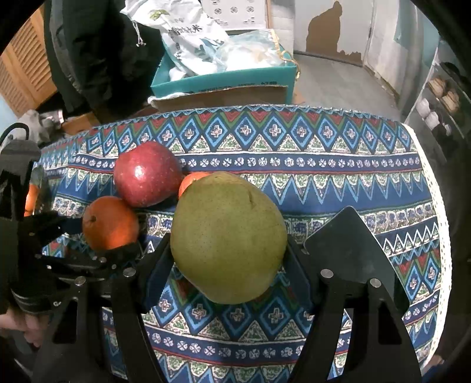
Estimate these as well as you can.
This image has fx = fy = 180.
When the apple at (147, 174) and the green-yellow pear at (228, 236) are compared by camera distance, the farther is the apple.
